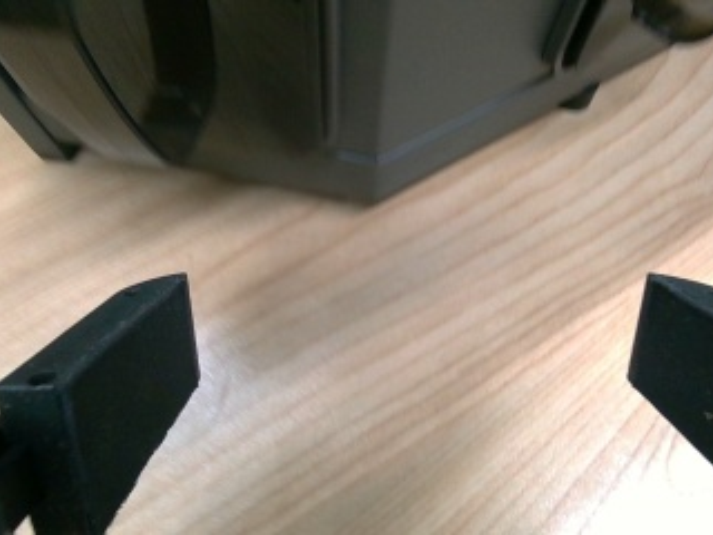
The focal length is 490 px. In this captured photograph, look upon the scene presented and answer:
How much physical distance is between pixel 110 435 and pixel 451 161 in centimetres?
14.0

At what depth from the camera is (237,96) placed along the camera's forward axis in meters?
0.119

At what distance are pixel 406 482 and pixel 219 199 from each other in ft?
0.354

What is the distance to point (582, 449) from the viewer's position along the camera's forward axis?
132 mm

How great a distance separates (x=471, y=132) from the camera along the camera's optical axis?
15.9cm

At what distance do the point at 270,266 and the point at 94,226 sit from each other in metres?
0.061

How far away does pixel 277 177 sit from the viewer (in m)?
0.156

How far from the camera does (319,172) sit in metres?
0.149

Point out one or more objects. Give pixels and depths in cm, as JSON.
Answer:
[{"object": "tray wall", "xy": [370, 90], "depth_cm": 11.5}]

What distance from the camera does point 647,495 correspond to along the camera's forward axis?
0.414 ft

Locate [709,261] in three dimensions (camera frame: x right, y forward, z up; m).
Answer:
(0.120, 0.161, 0.002)

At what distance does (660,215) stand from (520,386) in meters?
0.086

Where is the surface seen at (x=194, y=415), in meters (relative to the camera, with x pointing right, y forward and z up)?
(-0.044, 0.133, -0.041)

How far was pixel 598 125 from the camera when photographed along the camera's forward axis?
0.189 meters

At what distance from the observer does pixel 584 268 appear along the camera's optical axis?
158 mm

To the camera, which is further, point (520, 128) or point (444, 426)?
point (520, 128)

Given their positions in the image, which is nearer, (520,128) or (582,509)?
(582,509)
